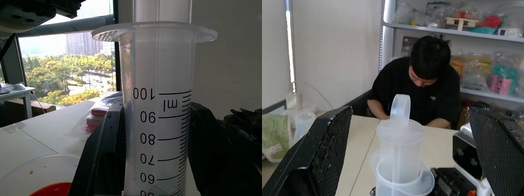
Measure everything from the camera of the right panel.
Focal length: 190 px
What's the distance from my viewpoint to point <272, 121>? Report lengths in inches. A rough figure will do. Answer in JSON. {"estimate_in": 21}
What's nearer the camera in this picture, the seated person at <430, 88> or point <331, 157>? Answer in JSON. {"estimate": "point <331, 157>"}
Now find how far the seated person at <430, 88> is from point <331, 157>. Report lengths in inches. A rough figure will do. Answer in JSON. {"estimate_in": 37}
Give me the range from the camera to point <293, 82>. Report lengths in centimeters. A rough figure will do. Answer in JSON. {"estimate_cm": 102}
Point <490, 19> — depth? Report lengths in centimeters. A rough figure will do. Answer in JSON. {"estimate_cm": 146}
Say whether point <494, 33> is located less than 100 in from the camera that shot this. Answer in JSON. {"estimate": true}
